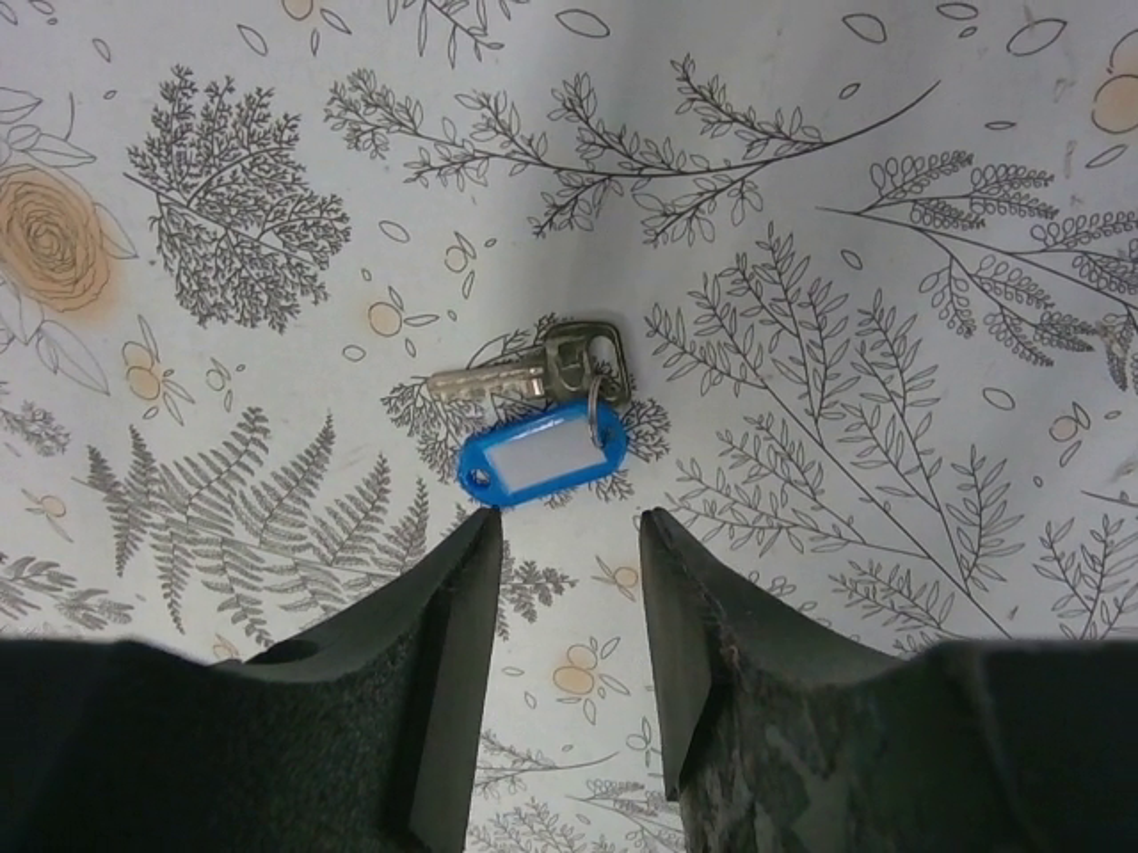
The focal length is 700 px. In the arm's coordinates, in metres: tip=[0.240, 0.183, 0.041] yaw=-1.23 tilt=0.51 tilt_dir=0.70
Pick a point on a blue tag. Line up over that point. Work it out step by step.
Blue tag: at (543, 454)
Going straight down, the gripper lands at: (599, 457)
Offset right in the picture ≈ -0.015 m
Offset up in the picture ≈ -0.001 m
Picture right, in the arm's axes = (cos(yaw), sin(yaw)) = (cos(-1.23), sin(-1.23)) = (0.334, -0.942)
Picture up, in the arm's axes = (-sin(yaw), cos(yaw)) = (0.942, 0.334)
Move = offset right * picture right + offset up * picture up = -0.015 * (0.334, -0.942) + (-0.001) * (0.942, 0.334) = (-0.006, 0.014) m
New position = tip + move = (0.240, 0.183) + (-0.006, 0.014) = (0.234, 0.197) m
Distance to move = sqrt((-0.006)^2 + 0.014^2) = 0.015 m
Already lined up (within 0.02 m)? 0.015 < 0.02, so yes
